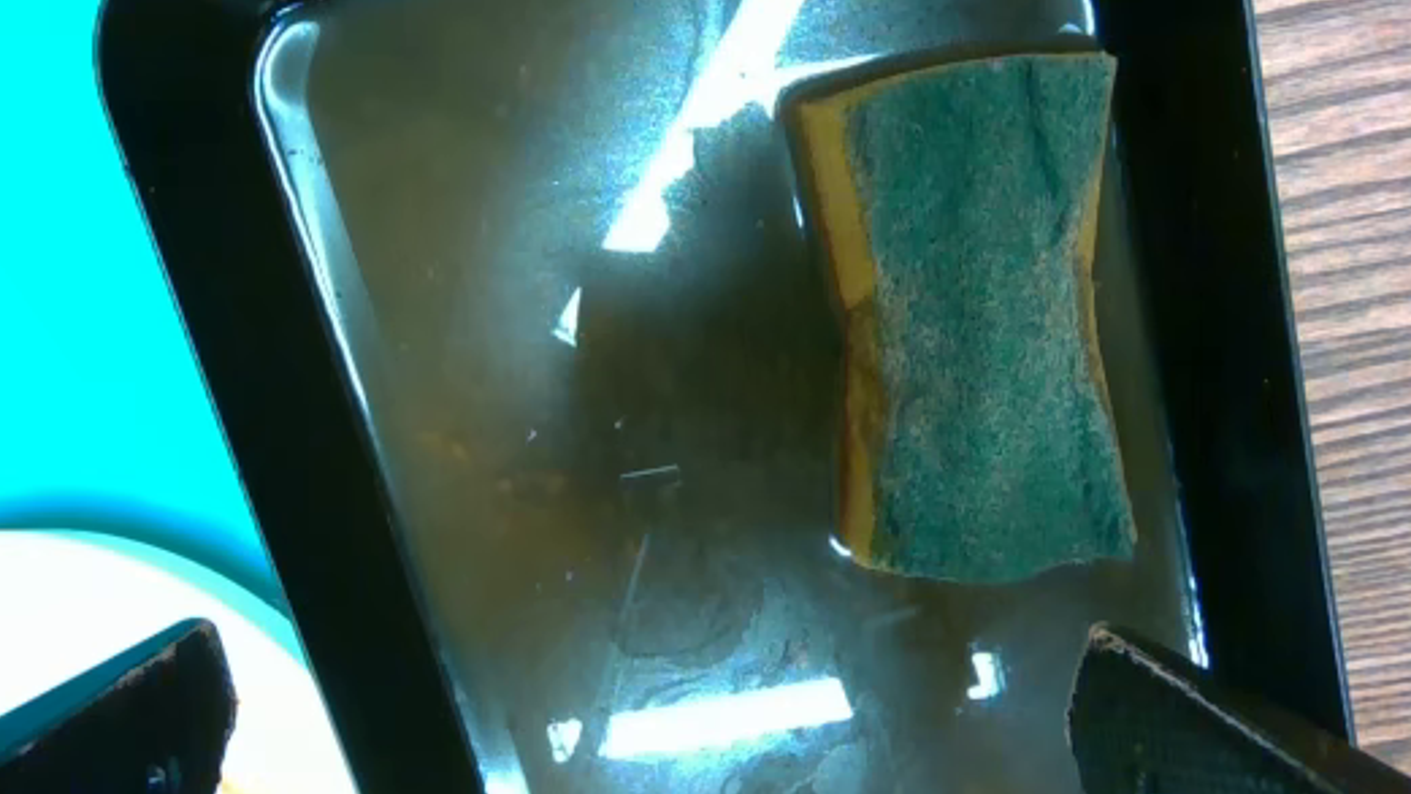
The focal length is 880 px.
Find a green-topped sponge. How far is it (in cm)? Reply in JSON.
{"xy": [946, 150], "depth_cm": 15.1}
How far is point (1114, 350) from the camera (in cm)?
17.9
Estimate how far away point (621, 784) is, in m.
0.216
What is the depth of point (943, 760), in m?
0.206
